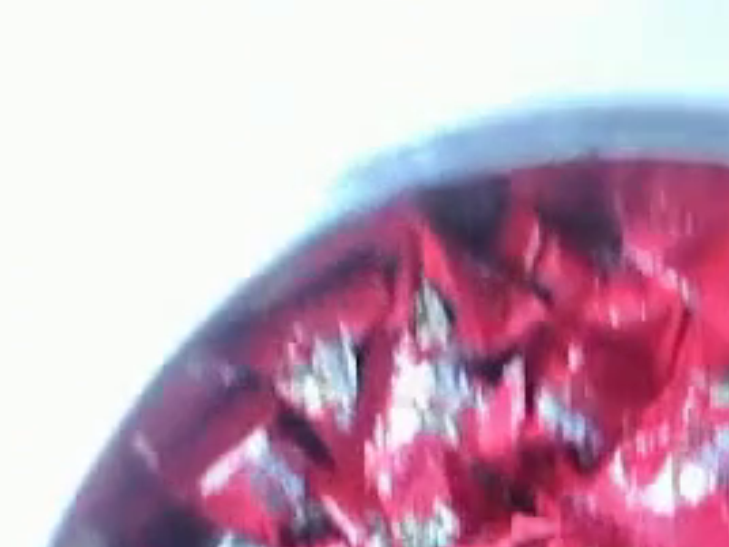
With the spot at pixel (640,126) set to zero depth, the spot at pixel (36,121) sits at 3 inches.
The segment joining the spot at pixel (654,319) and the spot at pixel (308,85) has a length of 4 inches.
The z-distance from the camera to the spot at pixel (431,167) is 9 inches.
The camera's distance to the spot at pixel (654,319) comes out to 9 inches.
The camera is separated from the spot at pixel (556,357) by 9 inches.
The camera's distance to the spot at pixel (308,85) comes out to 11 inches.
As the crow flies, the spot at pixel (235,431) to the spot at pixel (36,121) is 4 inches.
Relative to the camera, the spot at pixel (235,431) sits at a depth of 10 inches.
